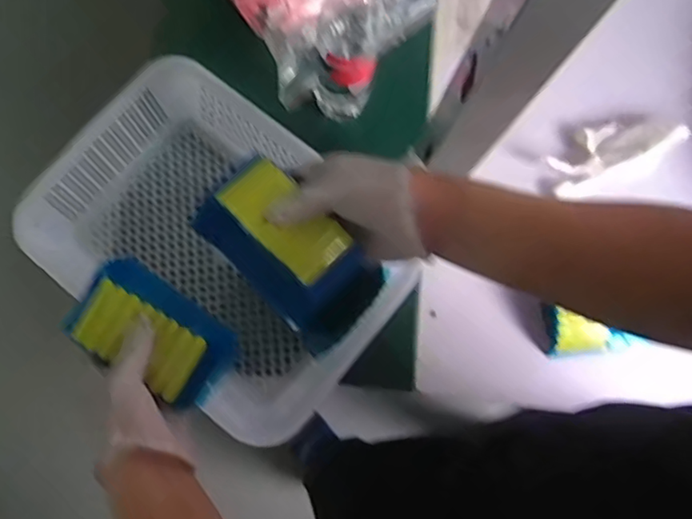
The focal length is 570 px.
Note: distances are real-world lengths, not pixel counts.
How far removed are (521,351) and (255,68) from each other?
492 millimetres

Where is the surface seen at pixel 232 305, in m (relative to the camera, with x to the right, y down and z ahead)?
(-0.103, 0.041, 0.503)

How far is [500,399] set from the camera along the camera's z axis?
26.09 inches

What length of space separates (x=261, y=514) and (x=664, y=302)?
1086 millimetres

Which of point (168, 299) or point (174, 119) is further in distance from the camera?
point (174, 119)

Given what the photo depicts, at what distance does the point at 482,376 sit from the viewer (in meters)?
0.663

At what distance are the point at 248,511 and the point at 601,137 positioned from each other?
100.8 centimetres

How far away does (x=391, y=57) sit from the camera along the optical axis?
2.362ft

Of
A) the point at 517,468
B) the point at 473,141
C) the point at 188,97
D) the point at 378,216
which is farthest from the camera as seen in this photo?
the point at 188,97

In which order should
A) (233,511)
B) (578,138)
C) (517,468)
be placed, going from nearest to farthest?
(517,468)
(578,138)
(233,511)

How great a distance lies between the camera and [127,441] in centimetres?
34.6

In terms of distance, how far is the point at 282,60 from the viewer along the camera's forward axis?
0.696 meters

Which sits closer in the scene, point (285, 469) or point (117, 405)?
point (117, 405)

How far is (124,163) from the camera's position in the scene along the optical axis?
63.8 centimetres

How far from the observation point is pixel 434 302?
0.652 metres

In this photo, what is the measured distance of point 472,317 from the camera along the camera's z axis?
25.73 inches

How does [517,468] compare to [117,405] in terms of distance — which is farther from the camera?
[517,468]

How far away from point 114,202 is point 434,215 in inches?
16.40

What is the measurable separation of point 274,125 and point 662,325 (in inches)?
15.23

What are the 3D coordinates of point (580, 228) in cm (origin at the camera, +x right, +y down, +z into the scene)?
(14.4, -2.0, 38.1)

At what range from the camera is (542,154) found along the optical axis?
0.709 m

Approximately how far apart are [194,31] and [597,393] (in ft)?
2.213

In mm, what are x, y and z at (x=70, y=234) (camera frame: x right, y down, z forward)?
(-307, -28, 606)
